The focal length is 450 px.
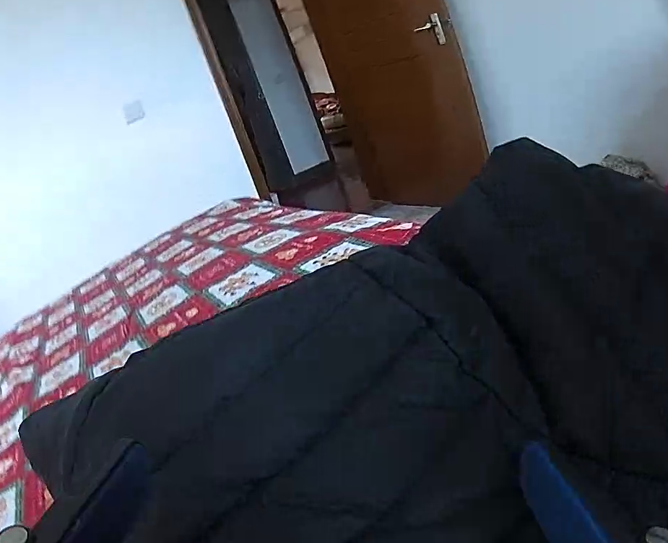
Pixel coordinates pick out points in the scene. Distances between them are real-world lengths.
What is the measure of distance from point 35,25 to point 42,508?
1966 mm

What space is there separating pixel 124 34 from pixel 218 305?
66.94 inches

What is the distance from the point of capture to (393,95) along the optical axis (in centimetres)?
208.4

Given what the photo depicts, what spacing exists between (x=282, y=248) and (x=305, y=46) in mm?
3533

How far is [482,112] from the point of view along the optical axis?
5.889 ft

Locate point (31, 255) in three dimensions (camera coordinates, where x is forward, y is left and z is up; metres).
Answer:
(1.576, 1.289, 0.095)

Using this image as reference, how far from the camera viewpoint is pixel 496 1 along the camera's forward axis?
1.44 metres

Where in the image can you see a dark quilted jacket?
(475, 430)

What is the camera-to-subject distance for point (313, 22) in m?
2.22

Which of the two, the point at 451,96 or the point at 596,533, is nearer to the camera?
the point at 596,533

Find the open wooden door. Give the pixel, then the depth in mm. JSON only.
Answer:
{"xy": [388, 33], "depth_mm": 1881}

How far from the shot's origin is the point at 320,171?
389.3 cm

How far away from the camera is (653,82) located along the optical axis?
111.4cm

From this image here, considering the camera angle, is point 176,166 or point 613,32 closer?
point 613,32

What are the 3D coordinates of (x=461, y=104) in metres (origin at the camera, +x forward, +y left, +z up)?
(1.806, -0.558, 0.746)

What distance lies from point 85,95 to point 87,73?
4.12 inches

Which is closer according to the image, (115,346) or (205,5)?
(115,346)

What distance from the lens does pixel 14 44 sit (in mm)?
1344

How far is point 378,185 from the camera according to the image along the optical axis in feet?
8.32

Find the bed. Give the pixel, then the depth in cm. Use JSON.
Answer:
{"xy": [201, 279], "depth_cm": 73.0}
